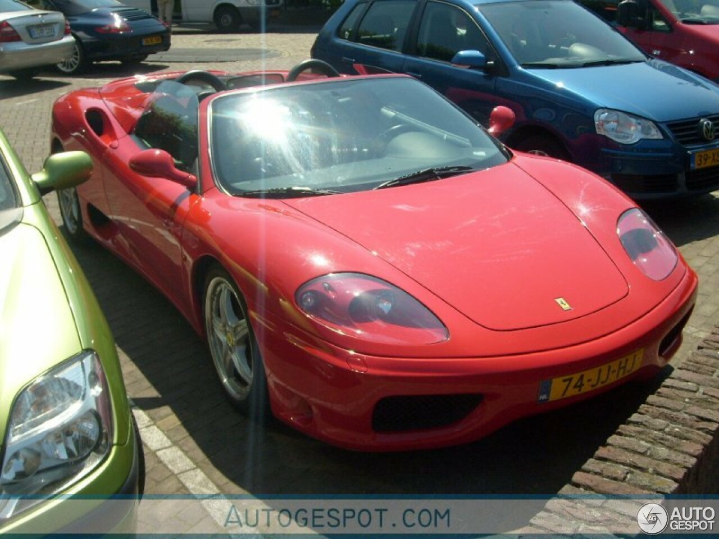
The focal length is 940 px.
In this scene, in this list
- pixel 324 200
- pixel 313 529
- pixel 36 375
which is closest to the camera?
pixel 36 375

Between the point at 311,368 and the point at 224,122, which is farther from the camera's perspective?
the point at 224,122

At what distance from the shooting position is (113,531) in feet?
8.40

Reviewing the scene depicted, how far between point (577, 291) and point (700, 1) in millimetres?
7039

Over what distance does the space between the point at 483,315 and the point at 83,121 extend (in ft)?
10.6

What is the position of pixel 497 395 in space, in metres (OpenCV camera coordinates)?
(0.46, 0.42, 3.10)

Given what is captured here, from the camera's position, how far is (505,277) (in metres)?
3.39

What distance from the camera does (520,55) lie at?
6.82 metres

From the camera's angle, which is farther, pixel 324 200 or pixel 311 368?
pixel 324 200

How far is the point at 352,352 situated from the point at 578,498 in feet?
2.83

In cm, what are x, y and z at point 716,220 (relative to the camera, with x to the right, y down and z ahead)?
(245, -34, 643)

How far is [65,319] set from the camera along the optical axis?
2750 mm

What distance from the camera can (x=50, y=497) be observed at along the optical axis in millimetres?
2424

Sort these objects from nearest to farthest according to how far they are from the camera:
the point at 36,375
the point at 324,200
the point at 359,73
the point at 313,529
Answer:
the point at 36,375, the point at 313,529, the point at 324,200, the point at 359,73

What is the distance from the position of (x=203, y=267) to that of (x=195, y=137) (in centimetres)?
82

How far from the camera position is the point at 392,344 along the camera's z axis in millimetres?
3102

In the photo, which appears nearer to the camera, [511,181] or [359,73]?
[511,181]

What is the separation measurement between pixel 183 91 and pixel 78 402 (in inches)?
110

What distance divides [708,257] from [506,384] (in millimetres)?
3101

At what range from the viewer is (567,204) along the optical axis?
3.98 meters

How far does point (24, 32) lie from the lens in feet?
43.4

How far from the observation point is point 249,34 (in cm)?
2147

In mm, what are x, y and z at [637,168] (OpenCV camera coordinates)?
(1795, -650, 6043)
